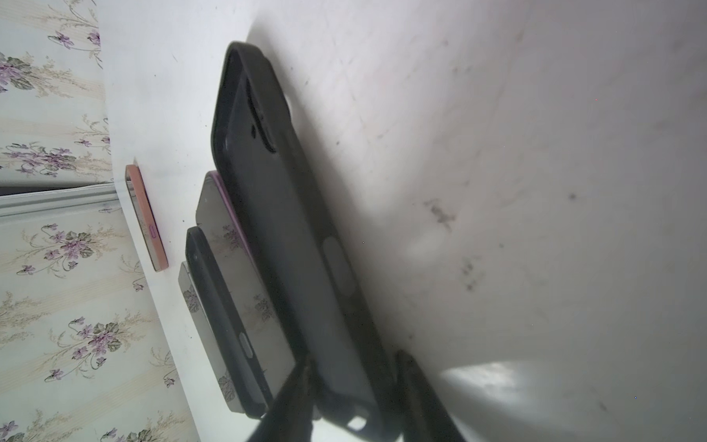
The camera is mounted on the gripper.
| closer to camera (the surface at x=238, y=373 vs the surface at x=492, y=82) | the surface at x=492, y=82 |
| the surface at x=366, y=65 depth from viewpoint | 3.2 in |
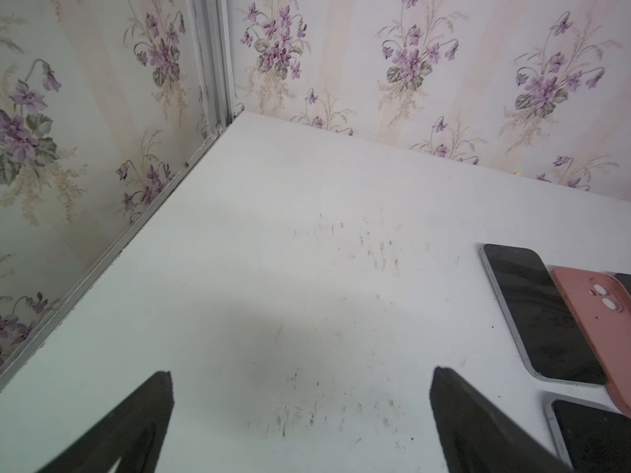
| closer to camera (the surface at x=277, y=445 vs the surface at x=577, y=412) | the surface at x=277, y=445 |
| the surface at x=69, y=48 depth from viewpoint | 9.7 in |
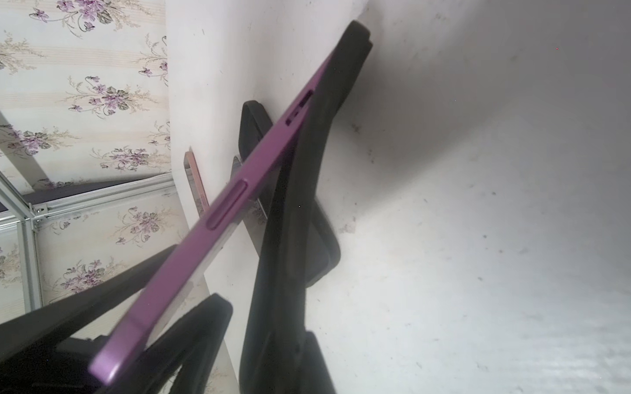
| closer to camera (the surface at x=19, y=96 vs the surface at x=237, y=3) | the surface at x=237, y=3 |
| the surface at x=24, y=186 depth from viewpoint | 28.2 in |
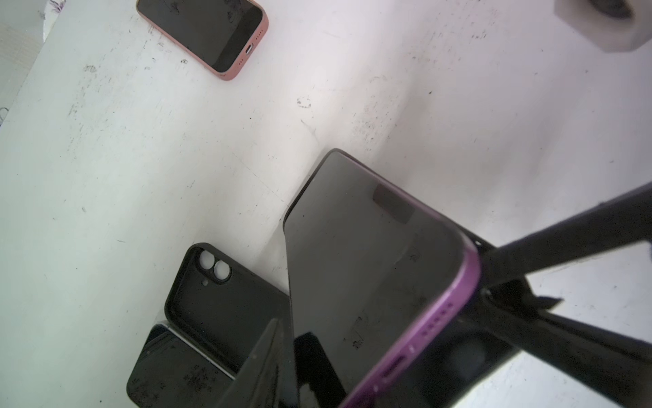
| closer to camera (the surface at x=189, y=122 vs the surface at x=88, y=90) | the surface at x=189, y=122 |
| the surface at x=297, y=103 depth from viewpoint | 8.3 in |
